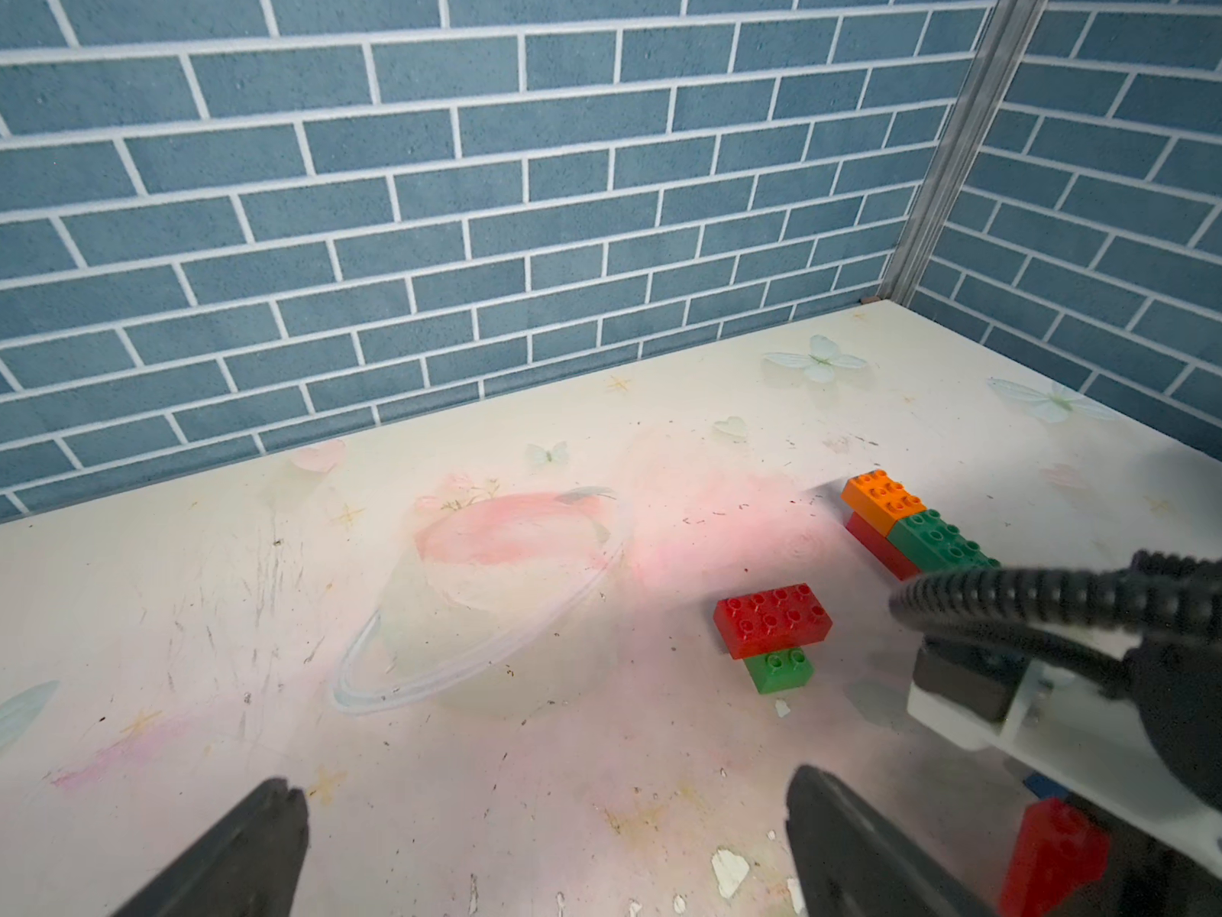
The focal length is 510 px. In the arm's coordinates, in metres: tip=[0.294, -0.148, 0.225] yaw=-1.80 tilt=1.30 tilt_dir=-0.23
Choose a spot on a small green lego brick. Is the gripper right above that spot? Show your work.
Small green lego brick: pixel (783, 670)
Where the gripper would land: below the image
Offset right in the image ~ 0.152 m
Offset up in the image ~ 0.134 m
Image right, in the arm's axes = (cos(yaw), sin(yaw)) = (cos(-1.80), sin(-1.80)) = (-0.227, -0.974)
Image up, in the arm's axes = (-sin(yaw), cos(yaw)) = (0.974, -0.227)
Move = offset right * image right + offset up * image up = 0.152 * (-0.227, -0.974) + 0.134 * (0.974, -0.227) = (0.096, -0.178) m
Goal = tip + move = (0.294, -0.148) + (0.096, -0.178) = (0.390, -0.326) m
Length of the move = sqrt(0.096**2 + (-0.178)**2) = 0.202 m
Lined up (within 0.02 m)? 0.202 >= 0.02, so no
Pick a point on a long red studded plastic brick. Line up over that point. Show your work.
Long red studded plastic brick: pixel (777, 619)
Where the gripper would land: below the image
Offset right in the image ~ 0.148 m
Offset up in the image ~ 0.155 m
Image right, in the arm's axes = (cos(yaw), sin(yaw)) = (cos(-1.80), sin(-1.80)) = (-0.227, -0.974)
Image up, in the arm's axes = (-sin(yaw), cos(yaw)) = (0.974, -0.227)
Move = offset right * image right + offset up * image up = 0.148 * (-0.227, -0.974) + 0.155 * (0.974, -0.227) = (0.117, -0.179) m
Goal = tip + move = (0.294, -0.148) + (0.117, -0.179) = (0.411, -0.327) m
Length of the move = sqrt(0.117**2 + (-0.179)**2) = 0.214 m
Lined up already (within 0.02 m)? 0.214 >= 0.02, so no
